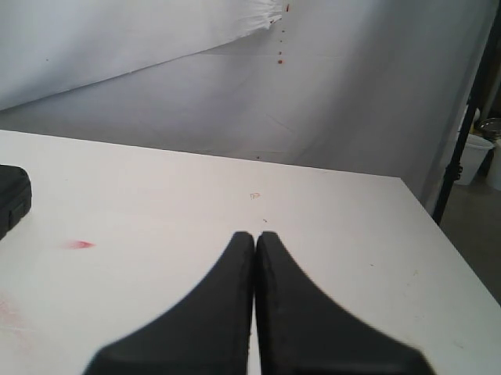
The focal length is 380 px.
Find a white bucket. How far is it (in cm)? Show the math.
Position in the image: (477, 148)
Endpoints: (467, 184), (481, 137)
Span in the image = √((481 - 467)² + (184 - 137)²) = 49 px
Physical span ≈ 32.3 cm
Distance from the camera = focal length × physical span / span in the image = 380 × 32.3 / 49 = 250.5 cm
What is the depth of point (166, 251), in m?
0.46
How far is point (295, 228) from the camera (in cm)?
53.7
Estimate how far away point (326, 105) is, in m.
0.97
